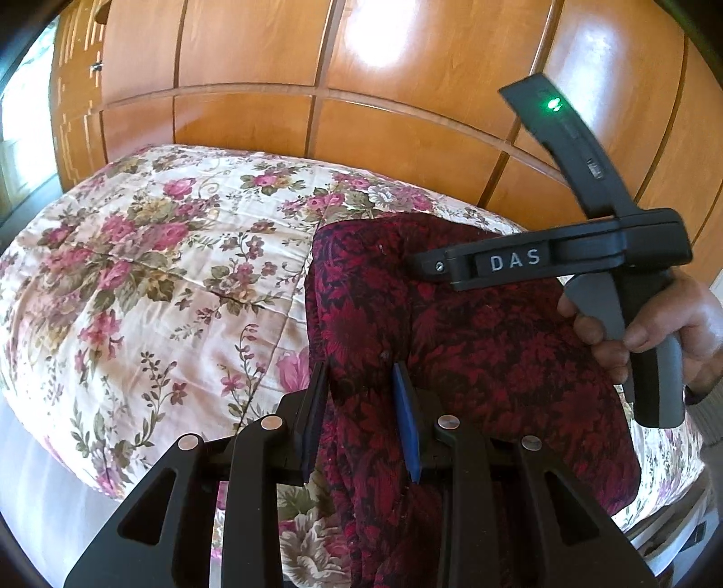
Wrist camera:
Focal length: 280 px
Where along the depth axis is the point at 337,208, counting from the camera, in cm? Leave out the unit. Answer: 36.1
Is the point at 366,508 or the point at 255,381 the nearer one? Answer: point at 366,508
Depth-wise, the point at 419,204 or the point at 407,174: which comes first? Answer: point at 419,204
